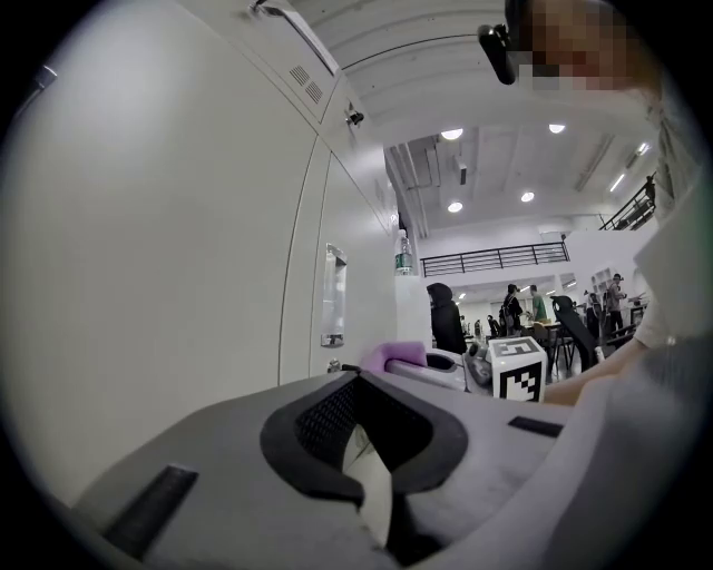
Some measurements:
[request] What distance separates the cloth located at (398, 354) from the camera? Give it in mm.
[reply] about 210 mm
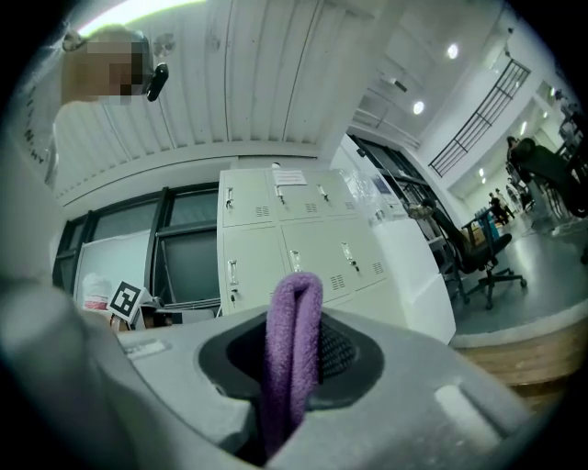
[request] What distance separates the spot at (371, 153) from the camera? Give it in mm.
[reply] about 3140 mm
